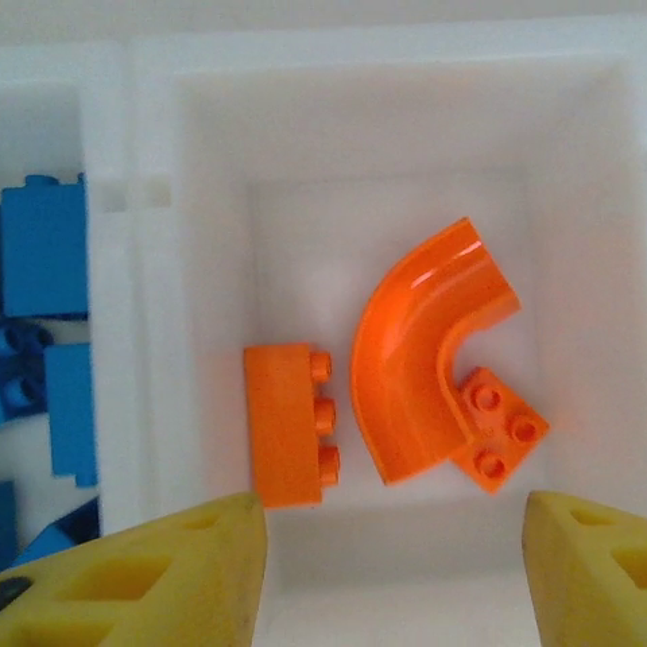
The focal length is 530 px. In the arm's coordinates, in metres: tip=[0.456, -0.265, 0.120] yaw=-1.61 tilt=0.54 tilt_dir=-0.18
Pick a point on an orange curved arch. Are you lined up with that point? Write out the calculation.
Orange curved arch: at (445, 293)
Going straight down, the gripper lands at: (376, 461)
Error right in the picture ≈ 0.020 m
Error up in the picture ≈ 0.049 m
Picture right, in the arm's axes = (cos(yaw), sin(yaw)) = (cos(-1.61), sin(-1.61)) = (-0.039, -0.999)
Picture up, in the arm's axes = (-sin(yaw), cos(yaw)) = (0.999, -0.039)
Move = error right · picture right + error up · picture up = 0.020 · (-0.039, -0.999) + 0.049 · (0.999, -0.039) = (0.048, -0.022) m
Target = tip + move = (0.456, -0.265) + (0.048, -0.022) = (0.504, -0.287) m
Distance to move = √(0.048² + (-0.022)²) = 0.053 m
Lined up (within 0.02 m)? 0.053 ≥ 0.02, so no
